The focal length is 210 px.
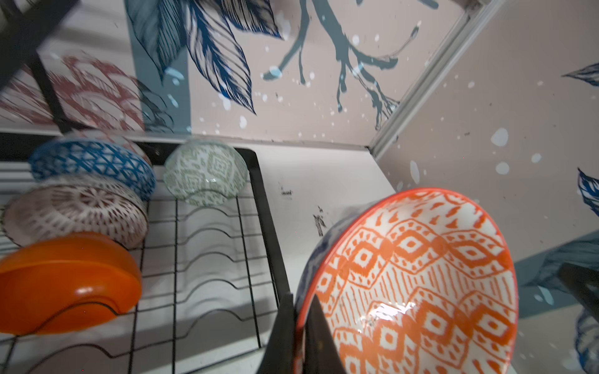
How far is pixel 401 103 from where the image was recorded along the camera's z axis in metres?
0.63

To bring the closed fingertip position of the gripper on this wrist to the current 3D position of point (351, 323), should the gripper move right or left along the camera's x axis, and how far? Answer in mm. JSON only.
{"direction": "right", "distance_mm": 32}

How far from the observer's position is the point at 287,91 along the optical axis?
1.629ft

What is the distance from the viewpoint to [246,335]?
0.26 m

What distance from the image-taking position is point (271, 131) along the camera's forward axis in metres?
0.56

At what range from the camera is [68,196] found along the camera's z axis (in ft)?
0.79

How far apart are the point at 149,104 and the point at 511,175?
743 millimetres

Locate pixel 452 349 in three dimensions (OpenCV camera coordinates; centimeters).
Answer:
(8.6, 8.8, 11.7)

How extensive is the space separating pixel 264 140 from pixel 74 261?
1.444ft

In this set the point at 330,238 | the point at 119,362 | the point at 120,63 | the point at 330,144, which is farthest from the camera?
the point at 330,144

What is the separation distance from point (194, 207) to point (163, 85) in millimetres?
240

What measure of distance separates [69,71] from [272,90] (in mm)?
344

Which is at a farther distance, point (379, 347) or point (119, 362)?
point (119, 362)

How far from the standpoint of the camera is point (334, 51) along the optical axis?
0.46m

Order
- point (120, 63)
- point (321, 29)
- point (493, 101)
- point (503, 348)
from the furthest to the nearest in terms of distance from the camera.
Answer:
point (493, 101) → point (321, 29) → point (120, 63) → point (503, 348)

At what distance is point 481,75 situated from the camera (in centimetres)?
47.2

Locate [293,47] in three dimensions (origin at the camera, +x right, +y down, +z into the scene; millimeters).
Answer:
(-11, -259, 432)

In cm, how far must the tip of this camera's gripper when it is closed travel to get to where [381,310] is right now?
6.8

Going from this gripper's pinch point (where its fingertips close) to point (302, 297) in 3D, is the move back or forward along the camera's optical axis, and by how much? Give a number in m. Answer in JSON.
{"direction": "back", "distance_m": 0.018}

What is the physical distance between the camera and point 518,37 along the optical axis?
416 mm

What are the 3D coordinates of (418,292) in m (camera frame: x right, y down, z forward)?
(0.074, 0.064, 0.130)

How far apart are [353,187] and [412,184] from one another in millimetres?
219

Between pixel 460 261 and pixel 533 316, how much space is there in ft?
1.69

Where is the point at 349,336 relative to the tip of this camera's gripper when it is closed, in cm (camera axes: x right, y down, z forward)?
(3.0, 3.1, 2.6)

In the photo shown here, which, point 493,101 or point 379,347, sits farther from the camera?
point 493,101

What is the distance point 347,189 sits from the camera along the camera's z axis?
0.53 meters

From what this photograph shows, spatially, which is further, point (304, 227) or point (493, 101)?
point (493, 101)
